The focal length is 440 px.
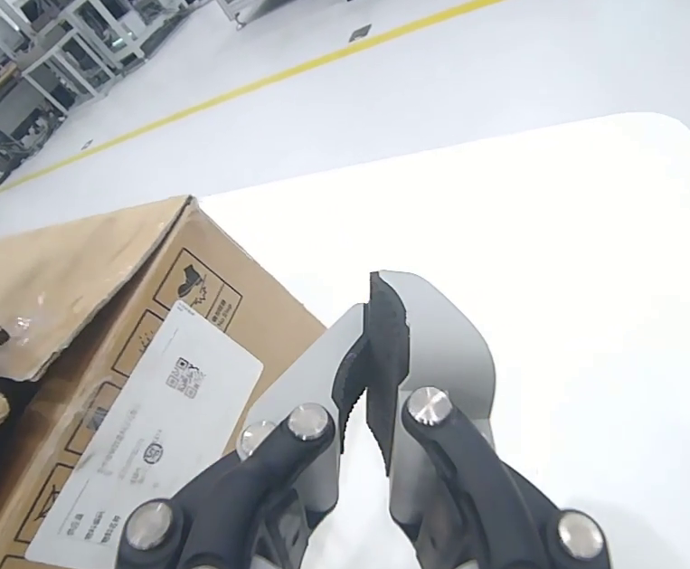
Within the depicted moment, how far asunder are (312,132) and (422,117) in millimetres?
552

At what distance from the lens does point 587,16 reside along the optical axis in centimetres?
142.5

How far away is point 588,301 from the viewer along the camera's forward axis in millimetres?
257

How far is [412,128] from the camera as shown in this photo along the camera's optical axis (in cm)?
157.0

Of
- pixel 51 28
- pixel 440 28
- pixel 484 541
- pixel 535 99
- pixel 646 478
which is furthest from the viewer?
pixel 51 28

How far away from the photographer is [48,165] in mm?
4128

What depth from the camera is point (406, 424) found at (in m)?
0.083

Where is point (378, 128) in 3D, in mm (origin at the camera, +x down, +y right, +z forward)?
(-595, 116, 1686)

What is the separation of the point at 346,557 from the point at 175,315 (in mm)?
171

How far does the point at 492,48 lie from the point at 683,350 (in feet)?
5.570

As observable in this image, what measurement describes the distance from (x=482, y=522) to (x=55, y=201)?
13.078 ft

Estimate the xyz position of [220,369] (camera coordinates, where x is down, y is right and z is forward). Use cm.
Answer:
(4.9, -7.4, 25.5)

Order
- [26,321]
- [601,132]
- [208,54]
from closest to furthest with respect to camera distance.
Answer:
[26,321]
[601,132]
[208,54]

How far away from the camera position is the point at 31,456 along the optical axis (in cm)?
17.9

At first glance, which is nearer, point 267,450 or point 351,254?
point 267,450

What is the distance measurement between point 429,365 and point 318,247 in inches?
13.32

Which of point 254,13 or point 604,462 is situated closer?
point 604,462

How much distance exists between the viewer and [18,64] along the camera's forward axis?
4.339 meters

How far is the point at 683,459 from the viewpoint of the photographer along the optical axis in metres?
0.188

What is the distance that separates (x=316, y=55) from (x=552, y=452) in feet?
8.423

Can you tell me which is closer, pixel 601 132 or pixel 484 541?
pixel 484 541

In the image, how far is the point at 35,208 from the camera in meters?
3.533

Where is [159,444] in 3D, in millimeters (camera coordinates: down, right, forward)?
(82, -96, 222)
